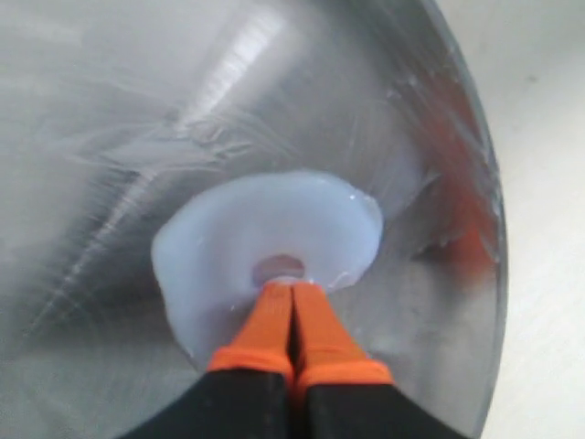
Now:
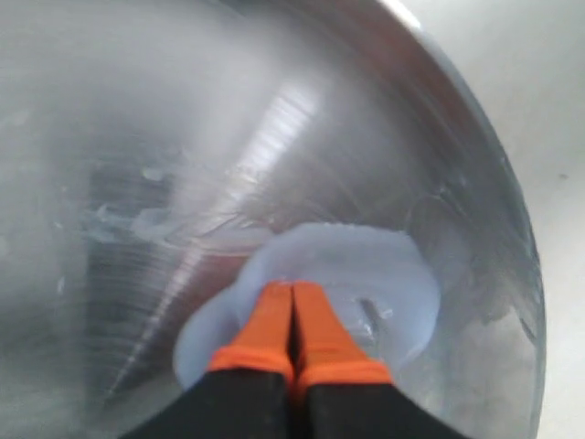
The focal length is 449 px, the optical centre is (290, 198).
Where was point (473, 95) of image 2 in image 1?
out of view
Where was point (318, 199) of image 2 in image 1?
[250, 107]
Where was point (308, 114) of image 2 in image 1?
[230, 7]
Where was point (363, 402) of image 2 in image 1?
on the gripper
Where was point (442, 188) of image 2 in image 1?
[391, 92]
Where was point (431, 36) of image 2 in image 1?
out of view
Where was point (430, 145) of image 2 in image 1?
[373, 42]
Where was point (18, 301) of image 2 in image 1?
out of view
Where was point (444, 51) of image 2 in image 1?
out of view
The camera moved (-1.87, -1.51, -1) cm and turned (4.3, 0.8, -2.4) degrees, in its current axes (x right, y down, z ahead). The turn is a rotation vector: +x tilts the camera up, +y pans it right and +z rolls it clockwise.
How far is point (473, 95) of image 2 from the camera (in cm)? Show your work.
Same point in image 1: out of view, so can't triangulate
Depth ≈ 13.7 cm
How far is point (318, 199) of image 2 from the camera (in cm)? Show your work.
Same point in image 1: (250, 107)
Lens distortion: small
With the camera's turn undone = (250, 107) rotated by (-4.3, -0.8, 2.4) degrees = (247, 140)
Disparity in x = 247 − 318 = -71 px
Pixels from centre = 247 − 290 = -43 px
Depth = (focal length × move right − pixels from centre × move ahead) ÷ disparity = (449 × (-1.87) − (-43) × (-1)) ÷ (-71) = (-839.63 − 43) ÷ (-71) = -882.63 ÷ (-71) = 12.4 cm
